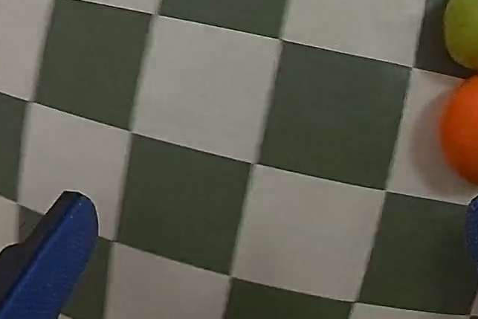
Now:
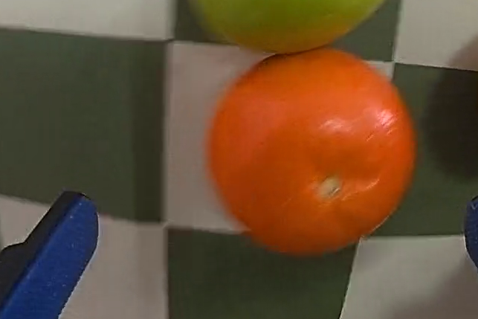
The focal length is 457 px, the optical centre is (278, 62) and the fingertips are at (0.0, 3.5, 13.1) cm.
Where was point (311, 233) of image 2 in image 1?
out of view
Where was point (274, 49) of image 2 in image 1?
out of view
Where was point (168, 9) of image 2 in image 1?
[414, 49]
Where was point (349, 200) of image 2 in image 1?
out of view
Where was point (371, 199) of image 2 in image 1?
out of view
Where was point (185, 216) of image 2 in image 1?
[398, 185]
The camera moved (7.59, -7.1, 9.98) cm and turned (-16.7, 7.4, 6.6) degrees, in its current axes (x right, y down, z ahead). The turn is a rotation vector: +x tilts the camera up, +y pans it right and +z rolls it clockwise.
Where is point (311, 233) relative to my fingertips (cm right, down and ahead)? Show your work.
Match in image 1: out of view, so can't triangulate
Estimated depth ~ 12.1 cm
Right of the camera ~ 0.9 cm
Down from the camera ~ 4.8 cm
From the fingertips = (right, down, depth) - fingertips = (0.9, 4.8, 12.1) - (0.0, 3.5, 13.1) = (0.9, 1.3, -1.0) cm
Would closing now pinch that exact spot? yes
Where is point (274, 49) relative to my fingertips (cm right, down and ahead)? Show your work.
Match in image 1: out of view, so can't triangulate
Estimated depth ~ 12.3 cm
Right of the camera = (x - centre x) * depth / focal length = (274 - 278) * 12.3 / 457 = -0.1 cm
Down from the camera = (y - centre y) * depth / focal length = (49 - 62) * 12.3 / 457 = -0.3 cm
From the fingertips = (right, down, depth) - fingertips = (-0.1, -0.3, 12.3) - (0.0, 3.5, 13.1) = (-0.1, -3.8, -0.8) cm
Would closing now pinch that exact spot? no
